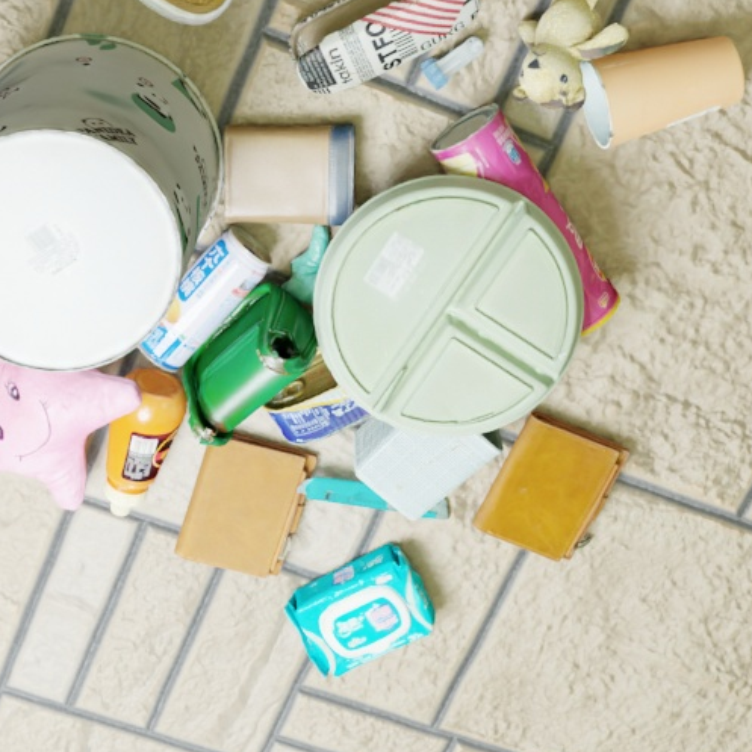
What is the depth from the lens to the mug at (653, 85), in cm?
117.0
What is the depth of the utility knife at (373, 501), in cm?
131.2
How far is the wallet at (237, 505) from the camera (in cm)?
131.0
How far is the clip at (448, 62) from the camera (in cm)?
118.2
